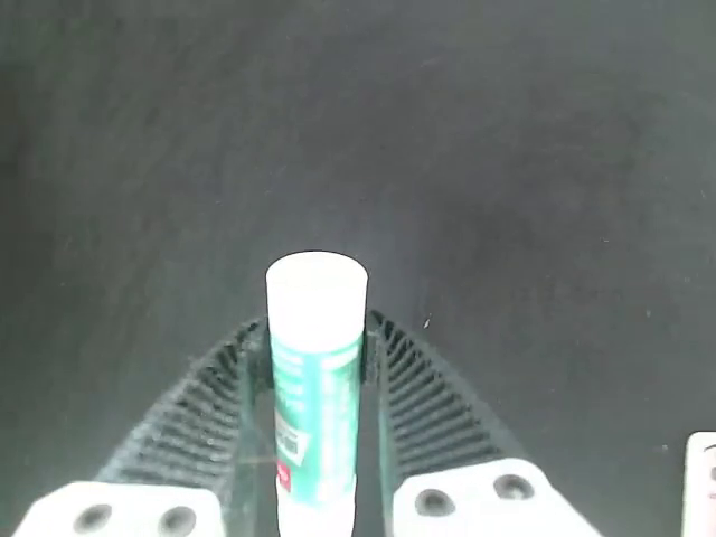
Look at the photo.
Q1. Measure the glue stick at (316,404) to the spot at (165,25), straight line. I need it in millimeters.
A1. 192 mm

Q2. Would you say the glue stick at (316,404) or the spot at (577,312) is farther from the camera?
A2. the spot at (577,312)

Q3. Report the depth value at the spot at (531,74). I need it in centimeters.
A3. 24.6 cm

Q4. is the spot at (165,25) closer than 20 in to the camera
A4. yes

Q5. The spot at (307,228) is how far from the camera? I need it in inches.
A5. 9.1 in

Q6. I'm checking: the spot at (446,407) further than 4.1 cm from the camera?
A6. yes

